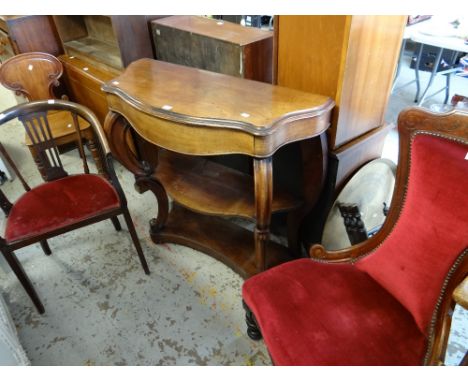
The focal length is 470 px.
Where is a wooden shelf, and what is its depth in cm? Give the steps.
Position in the image: (213, 187)
Endpoints: (156, 170), (298, 206)
Apparent size = √((298 - 156)² + (206 - 170)²) = 146 px
Physical size ≈ 73.4 cm
Distance = focal length × physical size / apparent size = 470 × 73.4 / 146 = 236.3 cm
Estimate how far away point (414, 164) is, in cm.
150.9
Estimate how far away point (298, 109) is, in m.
1.76
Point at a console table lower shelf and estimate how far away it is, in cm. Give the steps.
Position in the image: (217, 240)
Endpoints: (151, 228), (291, 259)
Apparent size = √((291 - 151)² + (259 - 228)²) = 143 px
Physical size ≈ 77.5 cm
Distance = focal length × physical size / apparent size = 470 × 77.5 / 143 = 254.7 cm
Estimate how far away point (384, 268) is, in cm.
165.0
